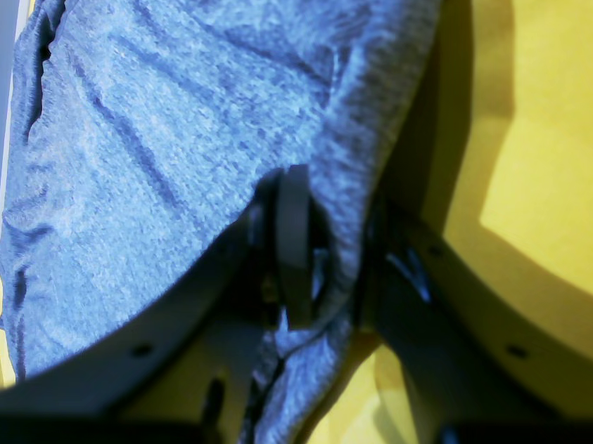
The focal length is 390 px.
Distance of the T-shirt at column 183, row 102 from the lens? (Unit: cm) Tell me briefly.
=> 18.7 cm.
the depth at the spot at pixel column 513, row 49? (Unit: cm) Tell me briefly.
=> Maybe 8.6 cm.
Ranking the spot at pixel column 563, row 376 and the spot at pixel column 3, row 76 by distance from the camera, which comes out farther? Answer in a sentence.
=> I think the spot at pixel column 3, row 76.
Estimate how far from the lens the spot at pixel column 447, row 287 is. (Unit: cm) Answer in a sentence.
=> Its depth is about 6.8 cm.
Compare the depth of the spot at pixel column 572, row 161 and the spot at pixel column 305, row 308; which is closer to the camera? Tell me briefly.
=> Going with the spot at pixel column 572, row 161.
